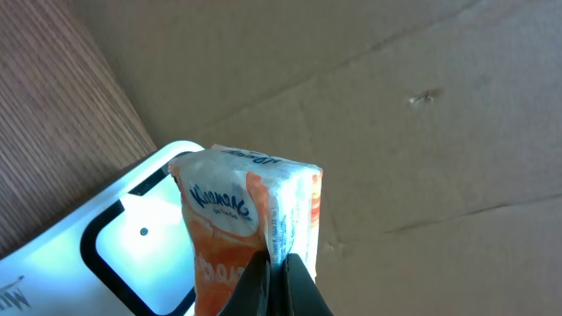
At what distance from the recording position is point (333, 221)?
26.6 centimetres

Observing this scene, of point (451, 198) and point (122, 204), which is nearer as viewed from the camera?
point (122, 204)

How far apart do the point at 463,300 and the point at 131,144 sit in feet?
1.02

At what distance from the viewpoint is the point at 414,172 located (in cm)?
22.9

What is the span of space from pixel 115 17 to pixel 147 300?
0.796ft

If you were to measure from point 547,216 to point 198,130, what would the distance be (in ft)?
0.93

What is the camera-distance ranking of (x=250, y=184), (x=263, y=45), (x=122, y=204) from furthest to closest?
(x=263, y=45) → (x=122, y=204) → (x=250, y=184)

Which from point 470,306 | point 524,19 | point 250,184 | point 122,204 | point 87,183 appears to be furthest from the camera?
point 470,306

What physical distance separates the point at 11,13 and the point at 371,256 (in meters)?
0.33

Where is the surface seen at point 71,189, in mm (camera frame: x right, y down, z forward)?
(-140, 21, 197)

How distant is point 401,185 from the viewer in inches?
9.29

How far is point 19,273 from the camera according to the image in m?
0.12

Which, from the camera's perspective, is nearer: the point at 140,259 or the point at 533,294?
the point at 140,259

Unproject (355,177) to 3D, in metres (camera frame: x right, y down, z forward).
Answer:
(0.061, 0.016, 0.246)

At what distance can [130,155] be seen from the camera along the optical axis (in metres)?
0.25

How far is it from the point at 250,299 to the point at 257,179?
0.122 ft

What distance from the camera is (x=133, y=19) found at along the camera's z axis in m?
0.26

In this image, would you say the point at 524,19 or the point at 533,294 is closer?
the point at 524,19

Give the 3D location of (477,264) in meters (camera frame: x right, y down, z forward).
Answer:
(0.159, 0.086, 0.239)

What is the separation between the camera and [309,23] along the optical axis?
0.712 feet

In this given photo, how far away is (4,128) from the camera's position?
17.7 cm

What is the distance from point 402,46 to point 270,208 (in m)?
0.17

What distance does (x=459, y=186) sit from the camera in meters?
0.22
